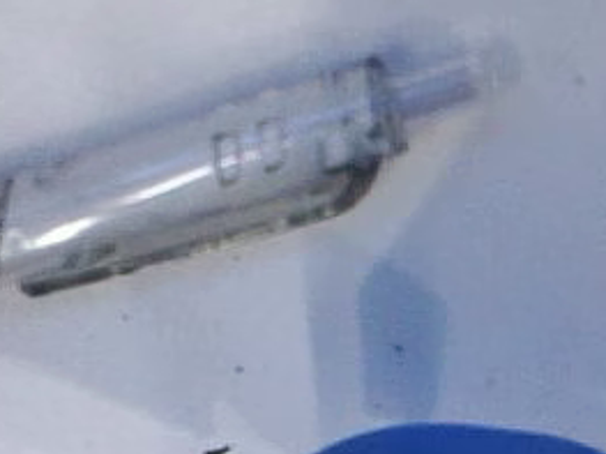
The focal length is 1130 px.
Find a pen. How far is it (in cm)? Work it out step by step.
Position in the image: (275, 160)
Edge pixels: (86, 149), (122, 273)
Span in pixels = √((122 - 86)² + (273 - 149)²) = 129 px
Physical span ≈ 1.4 cm
Depth = focal length × physical span / span in pixels = 1130 × 1.4 / 129 = 12.3 cm
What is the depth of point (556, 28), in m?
0.12
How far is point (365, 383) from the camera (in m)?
0.14
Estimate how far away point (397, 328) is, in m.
0.14
